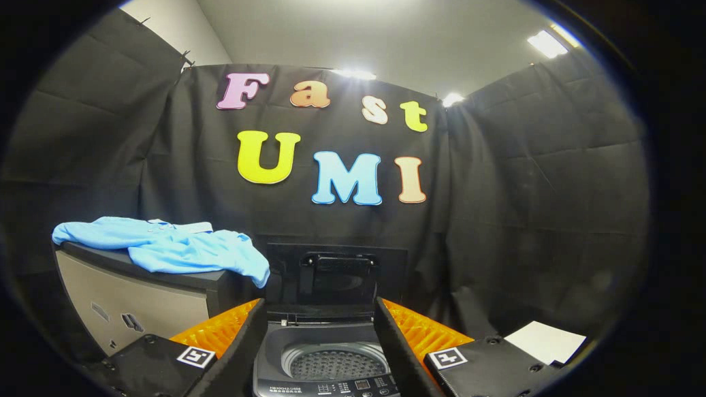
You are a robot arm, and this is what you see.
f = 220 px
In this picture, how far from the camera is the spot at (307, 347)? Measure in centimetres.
That's 36.9 centimetres.

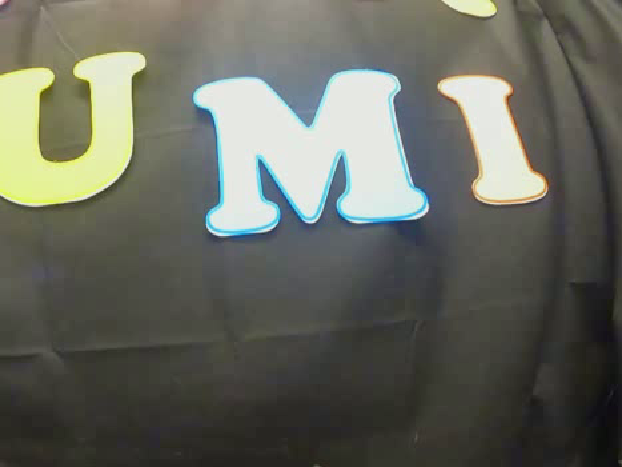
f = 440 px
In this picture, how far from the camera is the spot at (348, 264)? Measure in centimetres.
That's 66.3 centimetres.

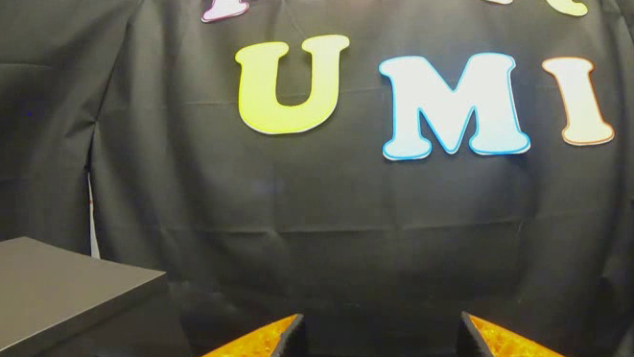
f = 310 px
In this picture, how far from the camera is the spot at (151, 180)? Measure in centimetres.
That's 79.8 centimetres.

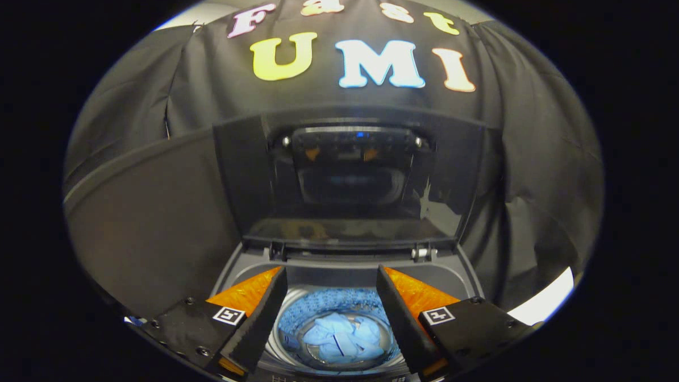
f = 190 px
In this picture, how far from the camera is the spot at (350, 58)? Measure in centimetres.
That's 56.4 centimetres.

